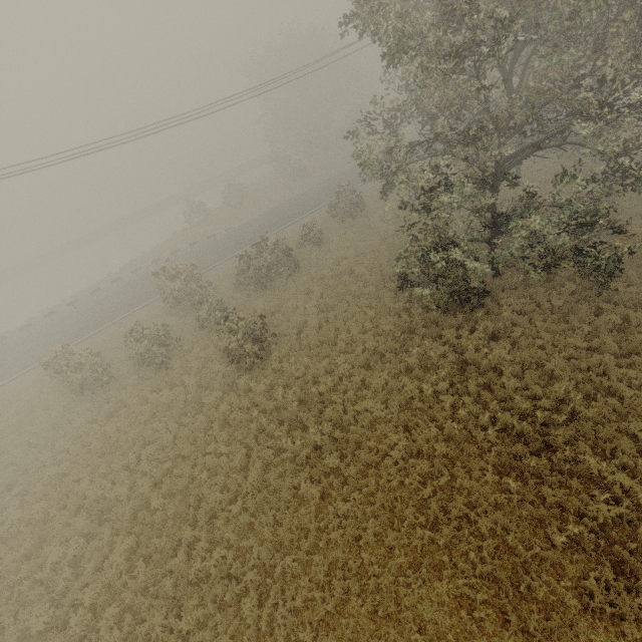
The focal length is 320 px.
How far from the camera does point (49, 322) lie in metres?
29.4

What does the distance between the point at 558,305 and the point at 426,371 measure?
6.57 meters

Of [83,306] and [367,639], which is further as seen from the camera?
[83,306]

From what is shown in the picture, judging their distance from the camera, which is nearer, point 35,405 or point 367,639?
point 367,639

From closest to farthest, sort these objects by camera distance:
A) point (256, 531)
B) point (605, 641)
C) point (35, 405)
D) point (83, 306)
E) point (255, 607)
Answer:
point (605, 641)
point (255, 607)
point (256, 531)
point (35, 405)
point (83, 306)

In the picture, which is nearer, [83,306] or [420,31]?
[420,31]

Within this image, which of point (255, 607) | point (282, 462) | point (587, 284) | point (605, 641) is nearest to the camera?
point (605, 641)

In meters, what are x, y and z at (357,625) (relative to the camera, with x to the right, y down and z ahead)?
(0.91, 7.58, 7.99)

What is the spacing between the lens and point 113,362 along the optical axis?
2058 cm

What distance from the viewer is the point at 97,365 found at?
1861cm

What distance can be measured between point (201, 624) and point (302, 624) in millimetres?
2973

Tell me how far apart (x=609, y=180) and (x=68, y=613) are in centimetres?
2356

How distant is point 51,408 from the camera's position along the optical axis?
18219 millimetres

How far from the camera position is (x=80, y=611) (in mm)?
9594

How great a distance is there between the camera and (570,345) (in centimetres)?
1206

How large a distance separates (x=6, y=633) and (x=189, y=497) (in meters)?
6.11

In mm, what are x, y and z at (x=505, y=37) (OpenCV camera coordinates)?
(4321, -6652, 7535)

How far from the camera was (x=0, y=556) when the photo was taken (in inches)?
477

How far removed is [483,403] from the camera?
11.5 metres

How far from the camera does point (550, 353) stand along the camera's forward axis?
11.9 m

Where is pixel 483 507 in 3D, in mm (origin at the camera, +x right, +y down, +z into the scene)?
(4495, 5163, 8906)

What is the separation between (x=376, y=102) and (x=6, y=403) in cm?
2740

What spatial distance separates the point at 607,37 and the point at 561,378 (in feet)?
34.6
